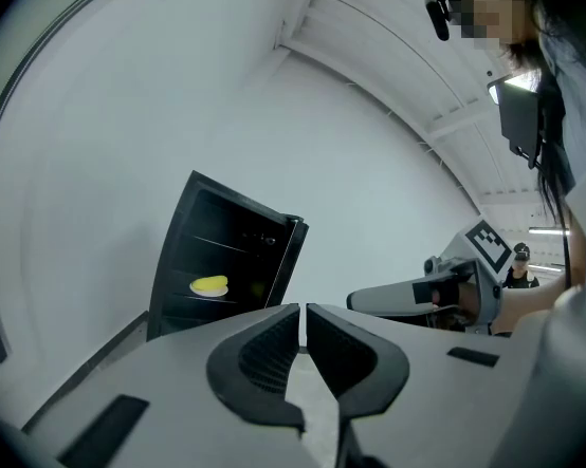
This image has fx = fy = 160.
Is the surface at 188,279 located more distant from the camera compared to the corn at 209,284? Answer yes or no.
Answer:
yes
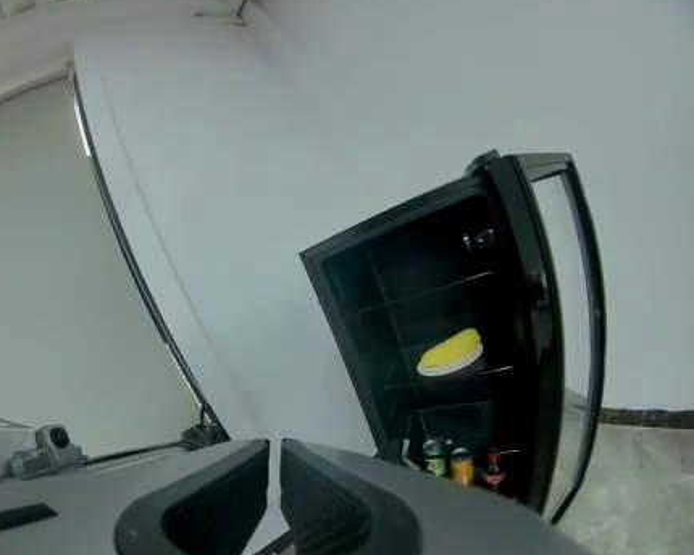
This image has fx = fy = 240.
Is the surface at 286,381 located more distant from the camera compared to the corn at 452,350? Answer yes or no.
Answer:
yes
